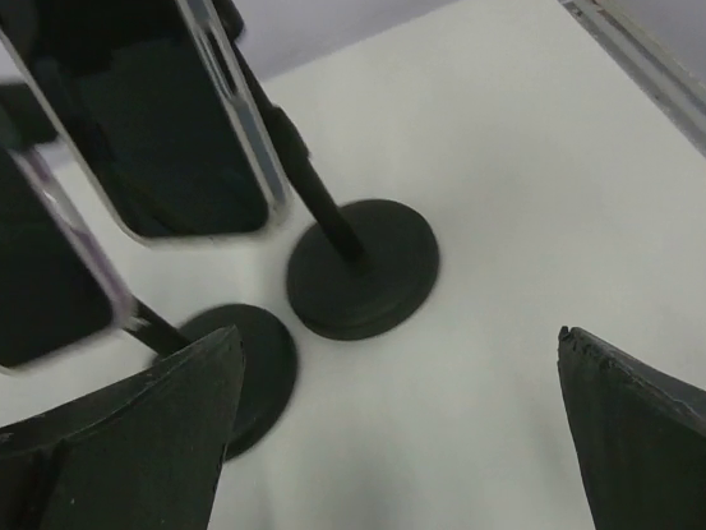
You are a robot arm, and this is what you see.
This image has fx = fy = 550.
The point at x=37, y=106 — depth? 21.6 centimeters
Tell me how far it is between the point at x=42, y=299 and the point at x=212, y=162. 11.3 centimeters
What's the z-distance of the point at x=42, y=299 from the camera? 23.2 centimeters
